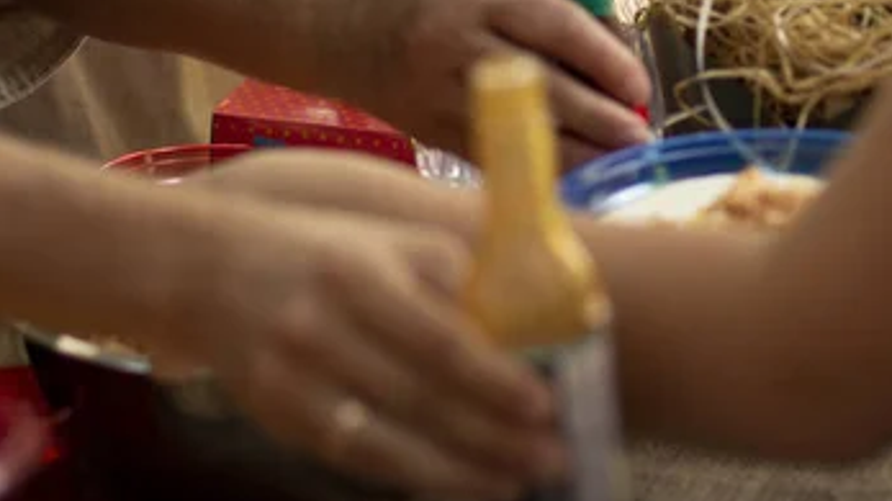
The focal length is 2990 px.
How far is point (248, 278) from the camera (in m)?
0.996
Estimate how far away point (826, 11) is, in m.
1.411
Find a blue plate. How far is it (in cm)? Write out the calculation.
Pixel: (695, 163)
Endpoints: (561, 186), (849, 134)
Apparent size = √((849 - 561)² + (186 - 134)²) = 293 px
Physical size ≈ 12.6 cm
Depth = focal length · physical size / apparent size = 2990 · 12.6 / 293 = 128.6 cm
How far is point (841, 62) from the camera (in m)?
1.388
